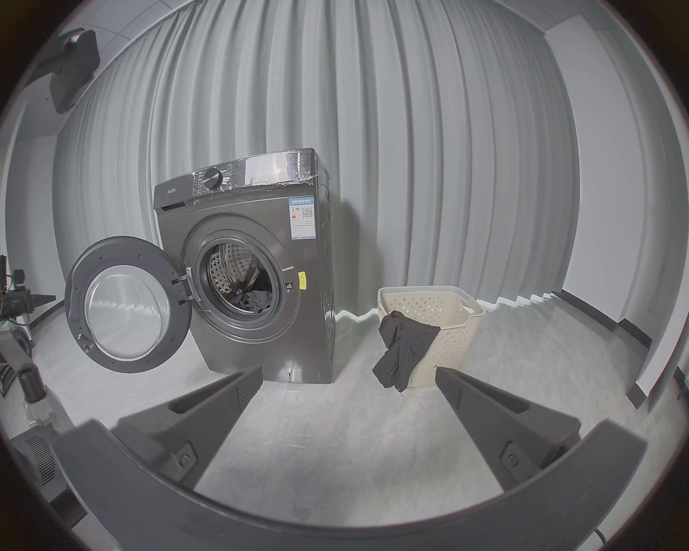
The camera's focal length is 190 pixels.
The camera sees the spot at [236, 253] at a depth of 82 cm.
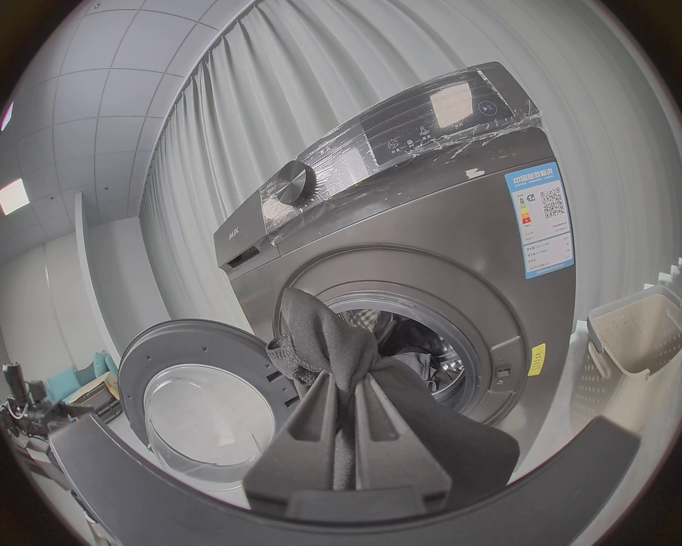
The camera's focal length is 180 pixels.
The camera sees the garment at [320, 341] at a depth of 9 cm.
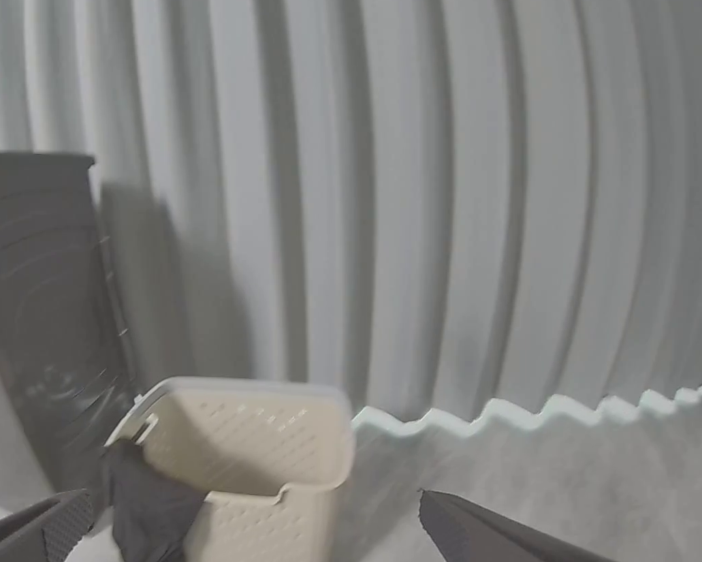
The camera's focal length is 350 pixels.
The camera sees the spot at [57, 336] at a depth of 54 cm.
